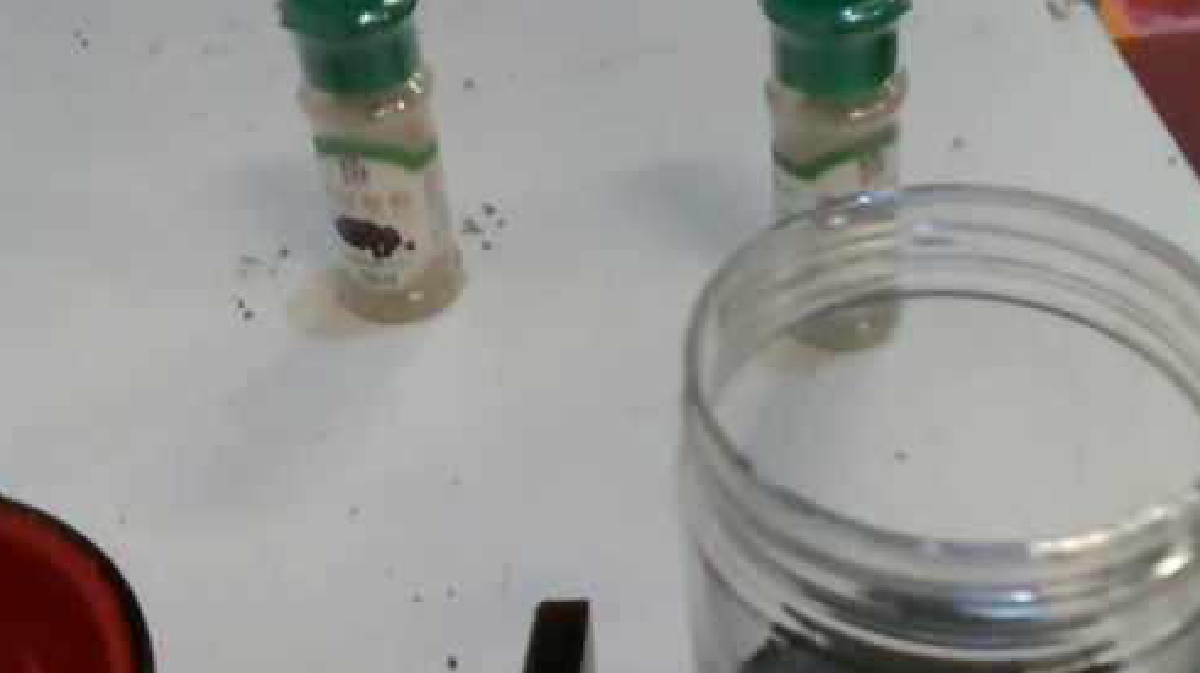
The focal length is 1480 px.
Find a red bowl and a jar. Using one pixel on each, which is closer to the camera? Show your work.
Red bowl: pixel (6, 661), depth ≈ 33.4 cm
Jar: pixel (348, 13), depth ≈ 39.7 cm
Depths: 33.4 < 39.7
Answer: red bowl
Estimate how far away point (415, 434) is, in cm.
42.3
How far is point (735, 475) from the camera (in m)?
0.149
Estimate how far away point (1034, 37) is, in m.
0.553
